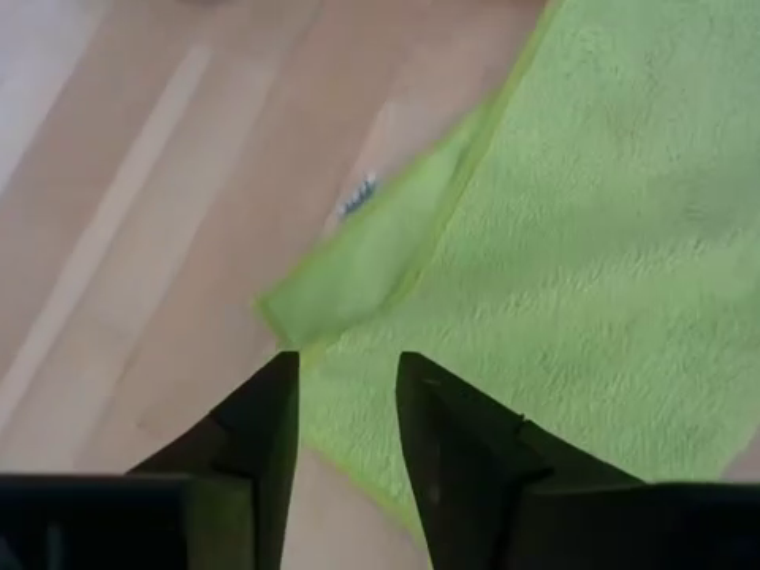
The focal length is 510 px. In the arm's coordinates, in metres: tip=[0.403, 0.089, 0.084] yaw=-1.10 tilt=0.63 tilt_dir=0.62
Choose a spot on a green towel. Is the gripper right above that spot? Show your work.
Green towel: at (588, 271)
Spot straight below the gripper: (358, 403)
Error right in the image ≈ 0.089 m
Error up in the image ≈ 0.049 m
Image right, in the arm's axes = (cos(yaw), sin(yaw)) = (cos(-1.10), sin(-1.10)) = (0.454, -0.891)
Image up, in the arm's axes = (-sin(yaw), cos(yaw)) = (0.891, 0.454)
Move = error right · image right + error up · image up = 0.089 · (0.454, -0.891) + 0.049 · (0.891, 0.454) = (0.084, -0.057) m
New position = tip + move = (0.403, 0.089) + (0.084, -0.057) = (0.487, 0.032) m
Distance to move = √(0.084² + (-0.057)²) = 0.102 m
Lined up (within 0.02 m)? 0.102 ≥ 0.02, so no
